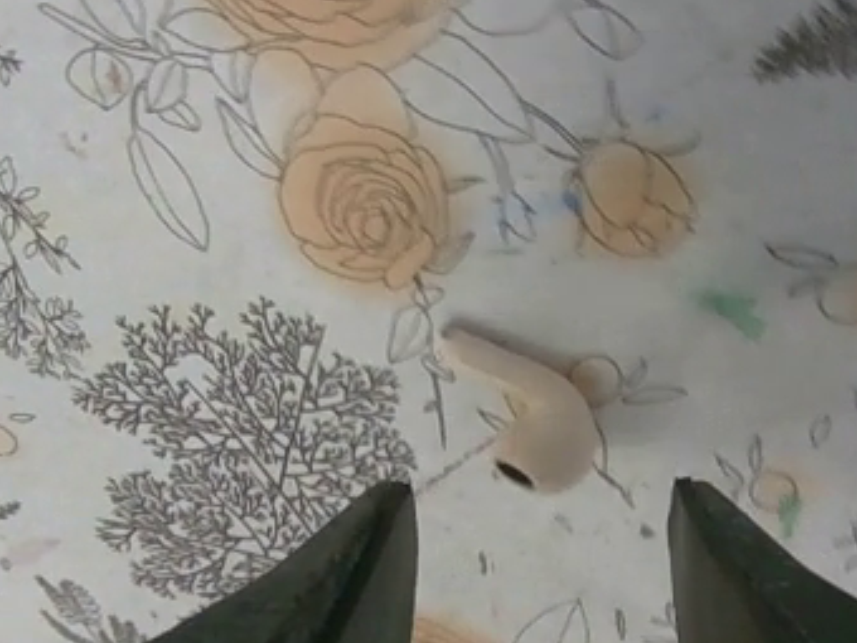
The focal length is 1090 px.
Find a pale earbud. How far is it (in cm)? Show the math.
Location: (548, 445)
Endpoints: (498, 347), (568, 487)
Size in the image = √((568 - 498)² + (487 - 347)²) = 157 px
Physical size ≈ 2.6 cm
Depth = focal length · physical size / size in the image = 1090 · 2.6 / 157 = 18.1 cm
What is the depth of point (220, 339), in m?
0.180
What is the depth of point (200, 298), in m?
0.176
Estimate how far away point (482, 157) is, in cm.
15.6
